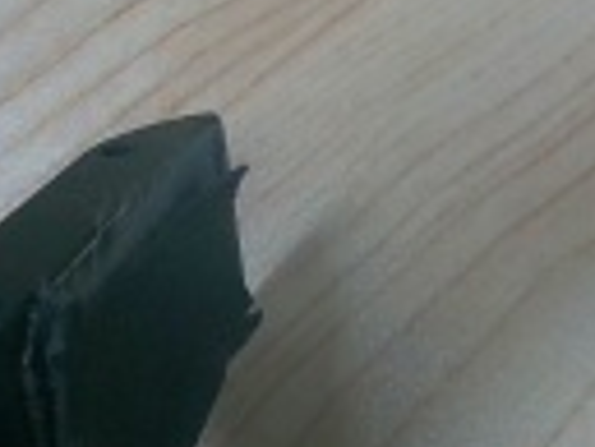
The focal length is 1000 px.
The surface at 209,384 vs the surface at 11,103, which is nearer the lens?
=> the surface at 209,384
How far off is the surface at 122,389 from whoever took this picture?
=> 8 cm
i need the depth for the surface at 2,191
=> 12 cm
